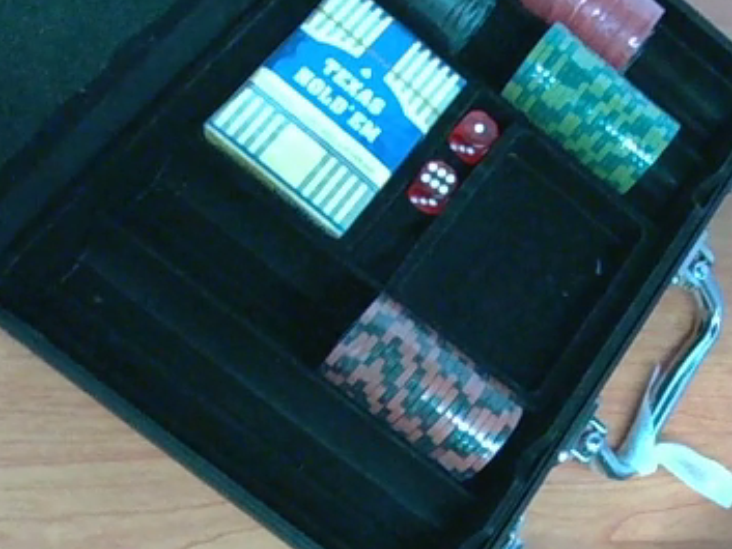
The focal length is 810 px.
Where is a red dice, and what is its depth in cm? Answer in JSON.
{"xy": [432, 189], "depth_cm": 33.1}
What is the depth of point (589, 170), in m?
0.35
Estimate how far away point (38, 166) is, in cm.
27.1
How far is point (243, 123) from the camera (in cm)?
30.5
